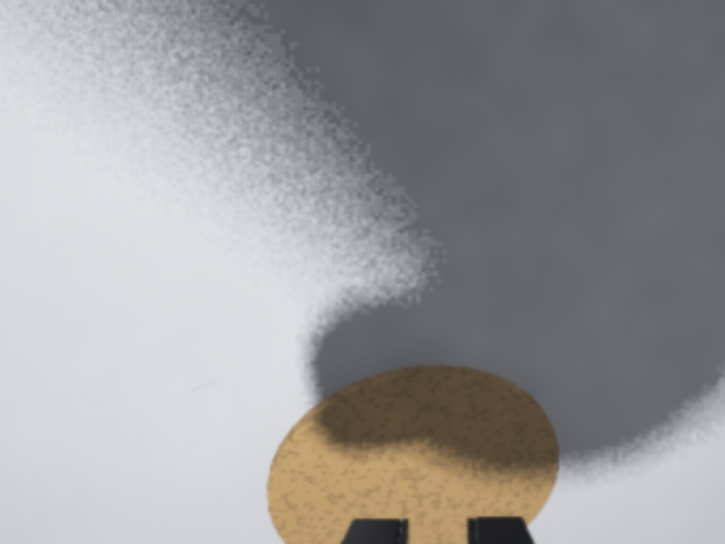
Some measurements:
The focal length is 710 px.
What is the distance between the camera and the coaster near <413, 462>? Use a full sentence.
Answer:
The depth of the coaster near <413, 462> is 9.2 inches.
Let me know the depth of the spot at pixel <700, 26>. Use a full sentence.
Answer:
The camera is separated from the spot at pixel <700, 26> by 6.6 inches.
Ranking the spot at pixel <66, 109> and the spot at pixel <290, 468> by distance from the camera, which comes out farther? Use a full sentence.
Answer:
Of the spot at pixel <66, 109> and the spot at pixel <290, 468>, the camera is farther from the spot at pixel <290, 468>.
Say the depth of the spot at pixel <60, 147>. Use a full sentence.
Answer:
Looking through the camera, the spot at pixel <60, 147> is about 6.9 inches away.
